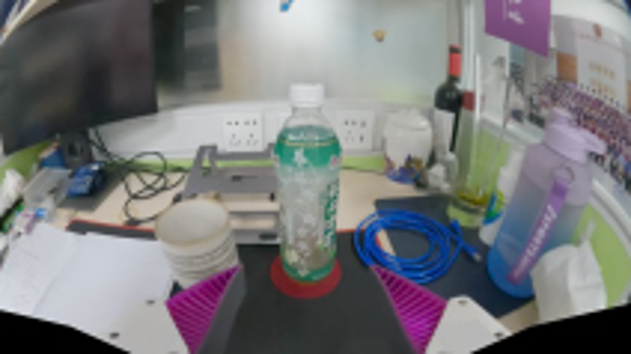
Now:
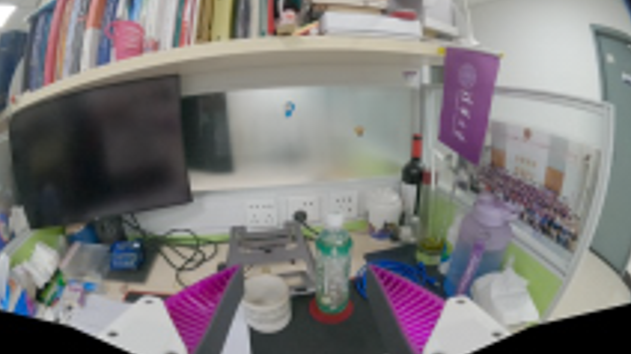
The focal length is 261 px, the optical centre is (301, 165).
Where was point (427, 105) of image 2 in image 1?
[466, 15]
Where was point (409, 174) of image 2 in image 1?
[444, 97]
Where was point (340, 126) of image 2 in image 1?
[354, 27]
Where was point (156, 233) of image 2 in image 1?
[123, 156]
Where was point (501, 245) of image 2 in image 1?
[582, 199]
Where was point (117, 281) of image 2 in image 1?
[69, 208]
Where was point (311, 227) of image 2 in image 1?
hidden
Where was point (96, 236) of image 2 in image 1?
[64, 160]
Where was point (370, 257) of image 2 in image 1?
[383, 204]
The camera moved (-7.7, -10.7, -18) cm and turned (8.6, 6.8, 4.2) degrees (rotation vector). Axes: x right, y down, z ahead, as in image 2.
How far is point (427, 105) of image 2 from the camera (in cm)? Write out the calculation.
In image 1: (466, 15)
Lens distortion: too large to triangulate
Estimated depth ≈ 66.7 cm
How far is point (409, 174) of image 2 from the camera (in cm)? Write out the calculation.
In image 1: (444, 97)
Lens distortion: too large to triangulate
Estimated depth ≈ 67.3 cm
